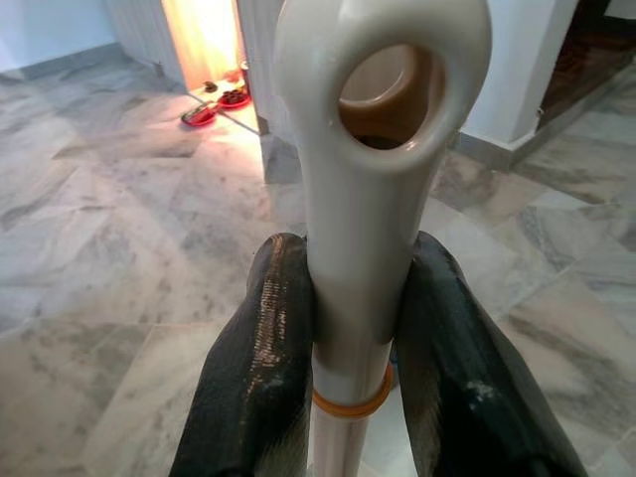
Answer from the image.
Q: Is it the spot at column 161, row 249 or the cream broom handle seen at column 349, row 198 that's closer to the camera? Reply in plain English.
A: The cream broom handle seen at column 349, row 198 is the nearer one.
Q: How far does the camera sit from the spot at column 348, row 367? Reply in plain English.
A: Close to 0.094 m.
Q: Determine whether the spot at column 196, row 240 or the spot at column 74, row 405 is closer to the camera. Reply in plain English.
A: I'd say the spot at column 74, row 405.
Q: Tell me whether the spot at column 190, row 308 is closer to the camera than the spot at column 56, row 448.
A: No
